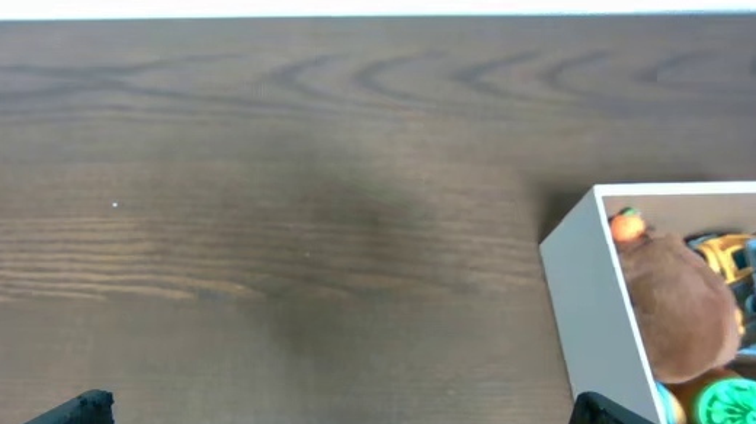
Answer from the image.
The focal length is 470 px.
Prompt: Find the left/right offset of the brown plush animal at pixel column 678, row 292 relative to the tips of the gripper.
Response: 23.0 centimetres to the right

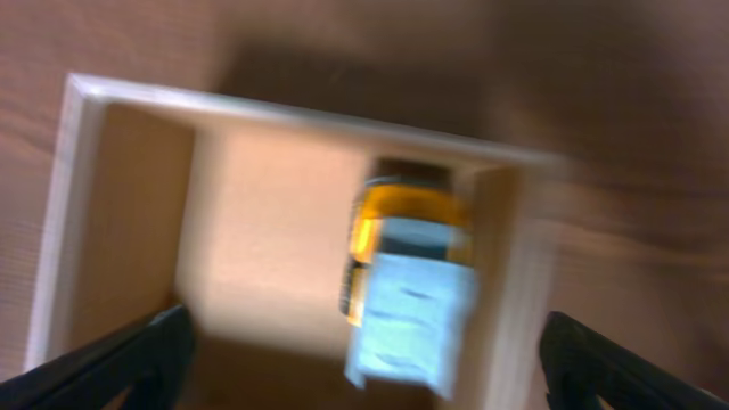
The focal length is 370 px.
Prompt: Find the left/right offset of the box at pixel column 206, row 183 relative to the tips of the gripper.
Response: 10.5 centimetres to the left

